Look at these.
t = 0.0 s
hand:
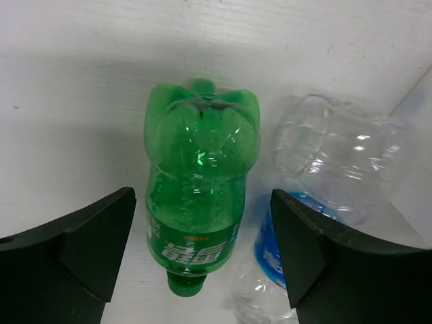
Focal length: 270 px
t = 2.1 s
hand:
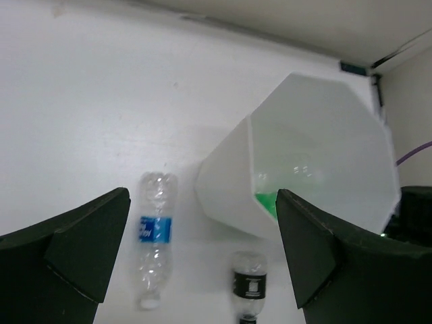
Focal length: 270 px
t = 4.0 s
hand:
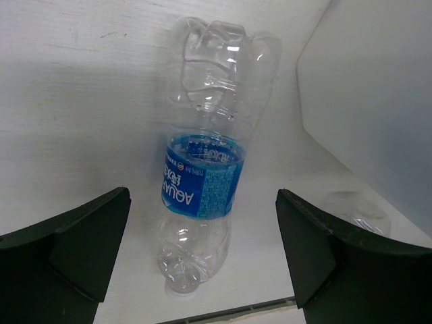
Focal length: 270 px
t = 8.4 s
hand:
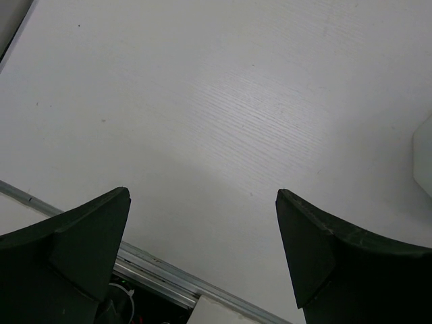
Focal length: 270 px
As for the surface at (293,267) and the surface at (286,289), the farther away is the surface at (286,289).
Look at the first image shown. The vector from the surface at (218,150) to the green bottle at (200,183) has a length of 20 mm.
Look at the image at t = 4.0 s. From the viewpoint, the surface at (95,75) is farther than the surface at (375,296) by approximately 113 mm.
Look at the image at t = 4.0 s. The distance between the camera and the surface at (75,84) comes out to 174 mm.
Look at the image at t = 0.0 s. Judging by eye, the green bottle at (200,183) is 128 mm from the camera.
